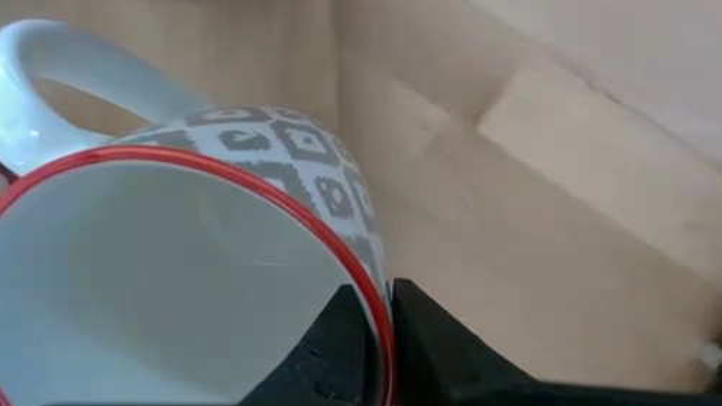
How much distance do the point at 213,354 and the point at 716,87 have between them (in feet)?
0.81

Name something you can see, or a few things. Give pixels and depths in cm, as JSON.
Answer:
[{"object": "handle", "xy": [20, 72], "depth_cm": 9.9}]

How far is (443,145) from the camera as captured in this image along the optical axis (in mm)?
247

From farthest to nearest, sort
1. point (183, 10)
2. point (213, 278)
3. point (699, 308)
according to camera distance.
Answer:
point (699, 308) → point (183, 10) → point (213, 278)

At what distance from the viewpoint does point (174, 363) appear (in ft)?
0.41

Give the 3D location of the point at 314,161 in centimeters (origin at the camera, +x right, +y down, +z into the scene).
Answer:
(-1.0, -0.9, 10.4)

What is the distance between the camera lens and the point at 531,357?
0.28 meters

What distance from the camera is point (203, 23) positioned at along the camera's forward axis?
0.21m

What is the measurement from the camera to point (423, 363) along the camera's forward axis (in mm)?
66

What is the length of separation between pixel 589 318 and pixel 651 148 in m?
0.10

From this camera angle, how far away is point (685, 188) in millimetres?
244

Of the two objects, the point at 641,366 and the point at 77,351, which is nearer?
the point at 77,351

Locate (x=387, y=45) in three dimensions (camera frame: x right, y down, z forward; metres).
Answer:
(0.012, -0.077, 0.235)

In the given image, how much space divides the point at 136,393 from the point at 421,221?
176 millimetres

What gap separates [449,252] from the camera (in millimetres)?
263

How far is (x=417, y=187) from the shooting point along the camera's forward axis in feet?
0.83

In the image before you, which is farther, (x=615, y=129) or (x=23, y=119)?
(x=615, y=129)

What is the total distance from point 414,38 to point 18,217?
0.626 ft
